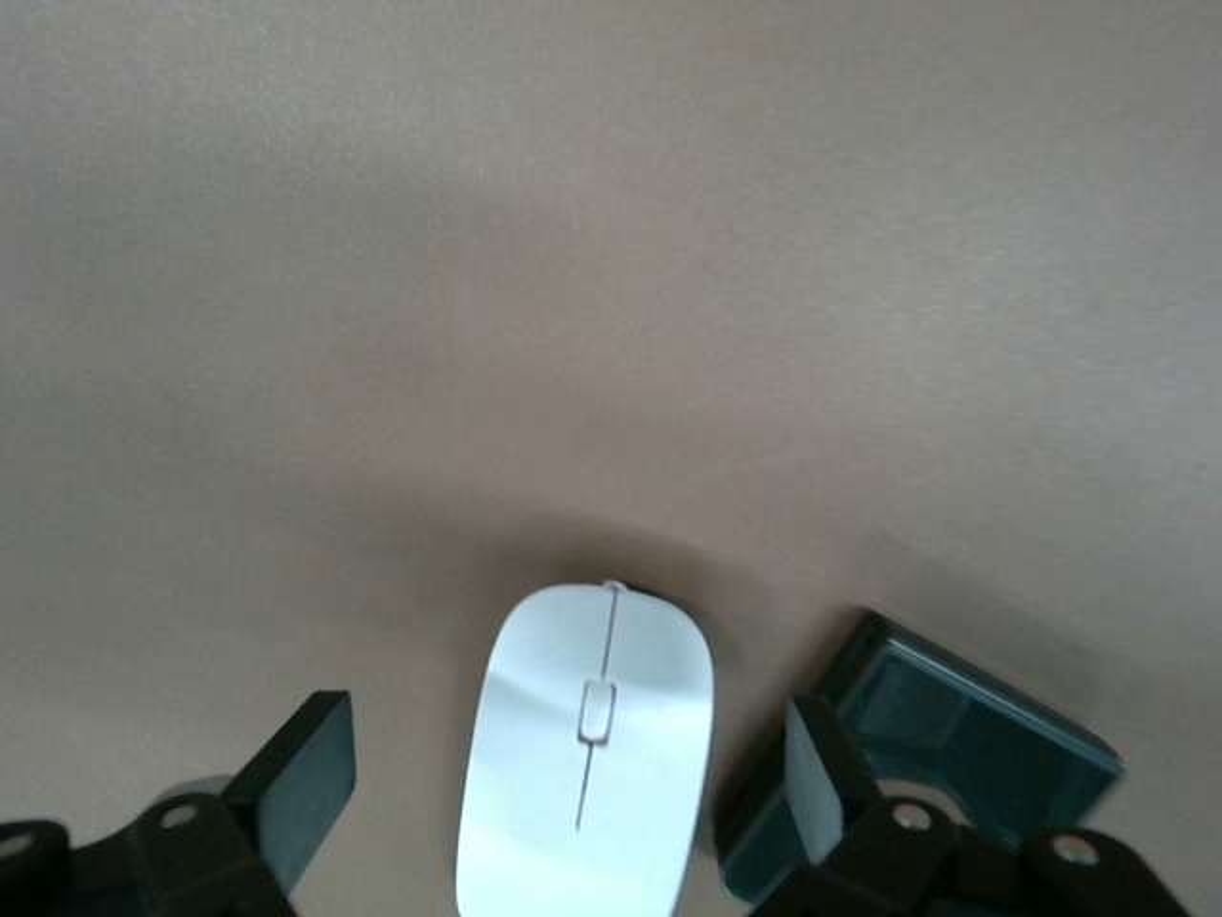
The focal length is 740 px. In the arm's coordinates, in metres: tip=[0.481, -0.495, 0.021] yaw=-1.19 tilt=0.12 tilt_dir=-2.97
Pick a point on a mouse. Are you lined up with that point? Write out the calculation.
Mouse: pixel (592, 736)
Spot straight below the gripper: (572, 732)
Gap right in the picture ≈ 0.004 m
Gap up in the picture ≈ -0.001 m
Picture right, in the arm's axes = (cos(yaw), sin(yaw)) = (cos(-1.19), sin(-1.19)) = (0.372, -0.928)
Picture up, in the arm's axes = (-sin(yaw), cos(yaw)) = (0.928, 0.372)
Move = gap right × picture right + gap up × picture up = 0.004 × (0.372, -0.928) + (-0.001) × (0.928, 0.372) = (0.001, -0.004) m
Target = tip + move = (0.481, -0.495) + (0.001, -0.004) = (0.482, -0.499) m
Distance to move = √(0.001² + (-0.004)²) = 0.004 m
Lined up (within 0.02 m)? 0.004 < 0.02, so yes
